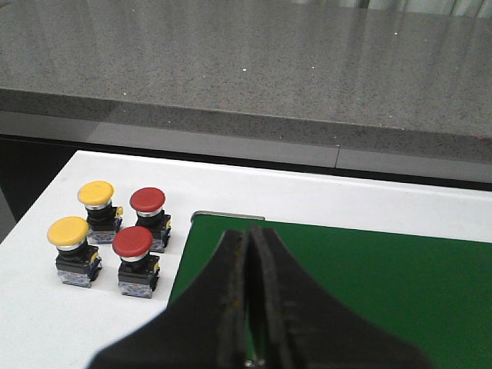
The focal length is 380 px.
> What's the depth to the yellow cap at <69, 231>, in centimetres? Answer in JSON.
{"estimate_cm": 37.3}
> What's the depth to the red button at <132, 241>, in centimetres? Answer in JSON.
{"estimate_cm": 36.6}
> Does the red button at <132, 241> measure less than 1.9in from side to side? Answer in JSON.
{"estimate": true}
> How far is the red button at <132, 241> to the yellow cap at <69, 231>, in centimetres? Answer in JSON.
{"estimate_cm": 6.5}
